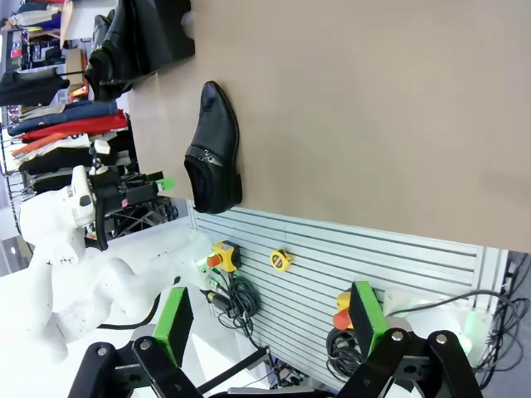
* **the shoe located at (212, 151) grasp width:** 4.0 in
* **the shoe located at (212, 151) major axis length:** 10.9 in
